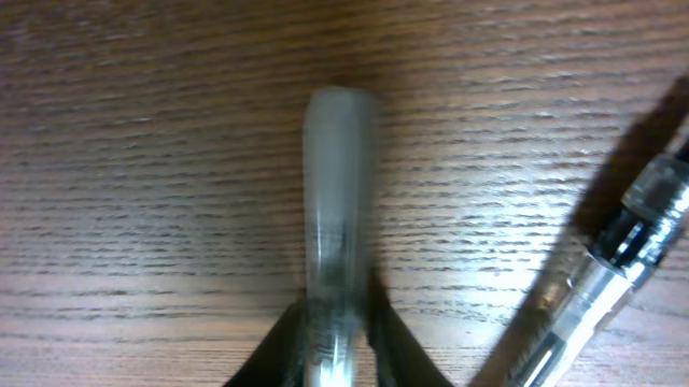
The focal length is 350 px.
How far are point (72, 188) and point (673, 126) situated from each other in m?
0.13

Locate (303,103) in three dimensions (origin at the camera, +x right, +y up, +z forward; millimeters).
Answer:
(-8, 18, 72)

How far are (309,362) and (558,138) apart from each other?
0.08 m

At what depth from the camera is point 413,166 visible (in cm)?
7.6

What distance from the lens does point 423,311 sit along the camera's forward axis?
0.312ft

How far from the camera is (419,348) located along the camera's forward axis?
0.220ft

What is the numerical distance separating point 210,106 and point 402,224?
0.05m

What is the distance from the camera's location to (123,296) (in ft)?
0.34

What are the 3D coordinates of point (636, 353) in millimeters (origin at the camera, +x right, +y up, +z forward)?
(82, -45, 96)

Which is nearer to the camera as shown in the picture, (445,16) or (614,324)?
(445,16)

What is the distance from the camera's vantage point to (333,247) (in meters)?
0.08

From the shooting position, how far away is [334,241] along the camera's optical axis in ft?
0.27

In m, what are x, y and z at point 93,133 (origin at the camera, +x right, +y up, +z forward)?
(-0.057, 0.013, 0.079)

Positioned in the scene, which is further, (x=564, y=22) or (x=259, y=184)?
(x=259, y=184)

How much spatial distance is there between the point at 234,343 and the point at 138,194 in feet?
0.18

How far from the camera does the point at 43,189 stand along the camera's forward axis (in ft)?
0.29

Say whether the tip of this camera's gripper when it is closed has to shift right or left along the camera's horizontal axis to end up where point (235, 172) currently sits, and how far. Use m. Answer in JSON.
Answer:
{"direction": "left", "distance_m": 0.024}

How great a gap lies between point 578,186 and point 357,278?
54mm

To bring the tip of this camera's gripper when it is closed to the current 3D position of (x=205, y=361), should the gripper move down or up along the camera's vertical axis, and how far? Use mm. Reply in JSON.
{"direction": "down", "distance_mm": 20}

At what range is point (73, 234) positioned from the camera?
0.307 ft

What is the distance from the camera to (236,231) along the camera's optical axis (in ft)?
0.29

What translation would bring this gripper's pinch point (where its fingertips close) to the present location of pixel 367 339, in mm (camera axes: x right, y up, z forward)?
(8, -7, 4)

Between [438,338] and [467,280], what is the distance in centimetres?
2.2

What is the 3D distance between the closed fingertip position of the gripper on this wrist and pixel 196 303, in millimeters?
43

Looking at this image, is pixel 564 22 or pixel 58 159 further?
pixel 58 159
